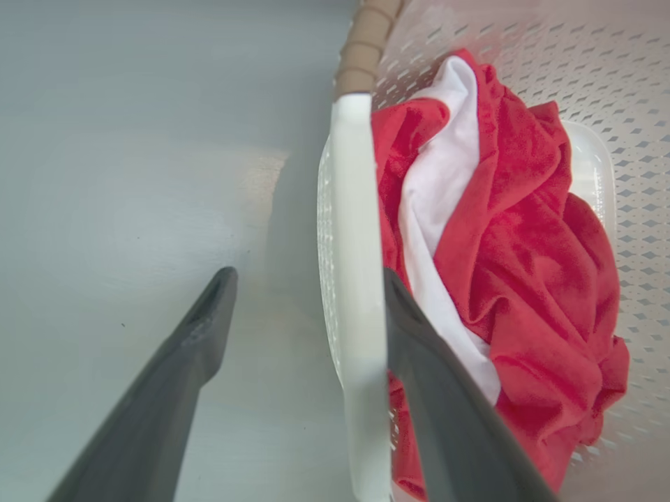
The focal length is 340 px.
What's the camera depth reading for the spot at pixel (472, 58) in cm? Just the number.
15.7

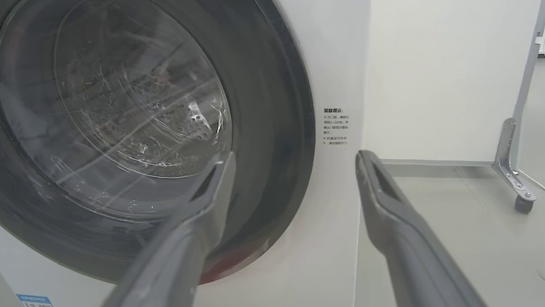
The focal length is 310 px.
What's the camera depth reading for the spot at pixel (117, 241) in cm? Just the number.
45.7

